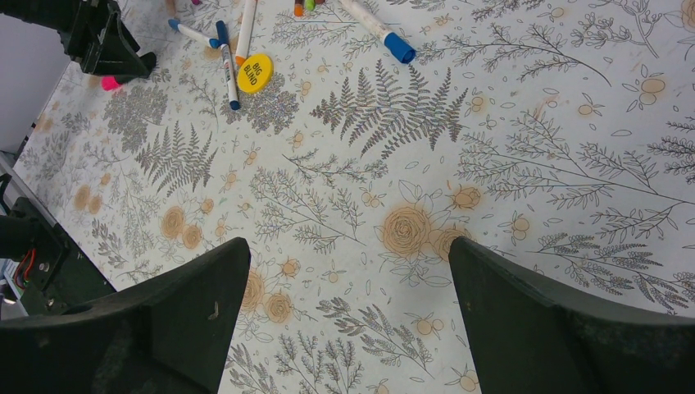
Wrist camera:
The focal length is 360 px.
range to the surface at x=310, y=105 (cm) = 37.6
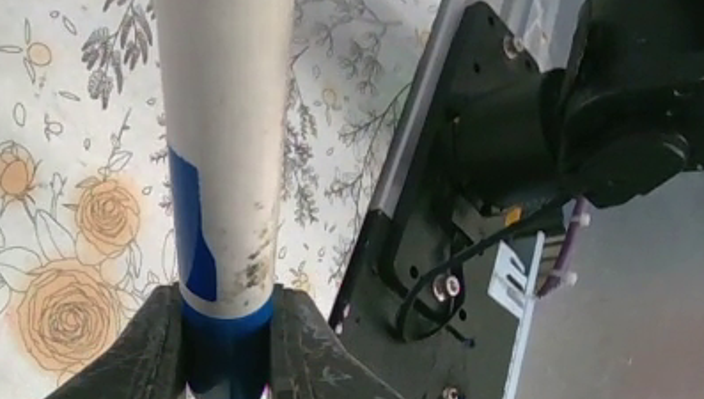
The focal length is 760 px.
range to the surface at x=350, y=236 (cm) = 36.8
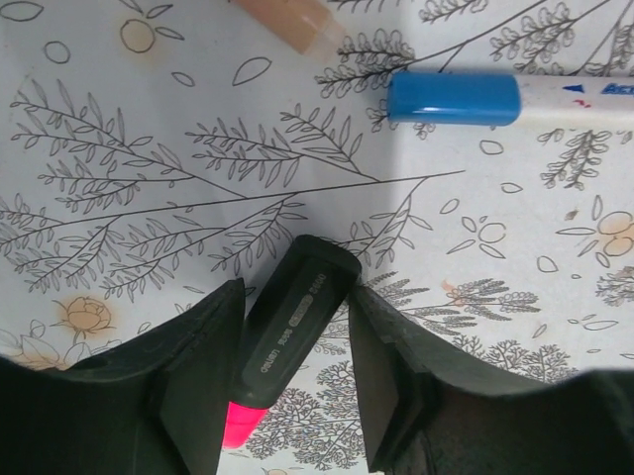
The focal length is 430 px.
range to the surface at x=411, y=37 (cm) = 10.5
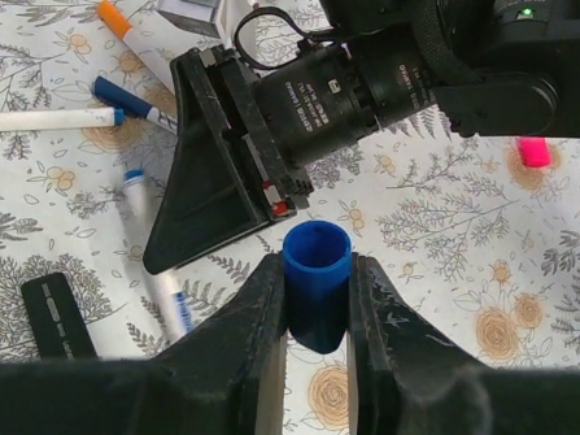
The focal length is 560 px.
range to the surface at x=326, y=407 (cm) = 36.5
